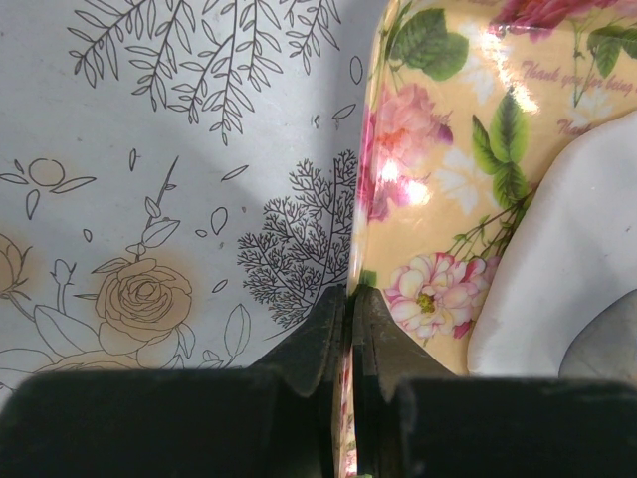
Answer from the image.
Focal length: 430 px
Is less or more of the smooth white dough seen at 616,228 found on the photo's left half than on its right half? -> less
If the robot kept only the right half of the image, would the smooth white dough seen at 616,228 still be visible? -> yes
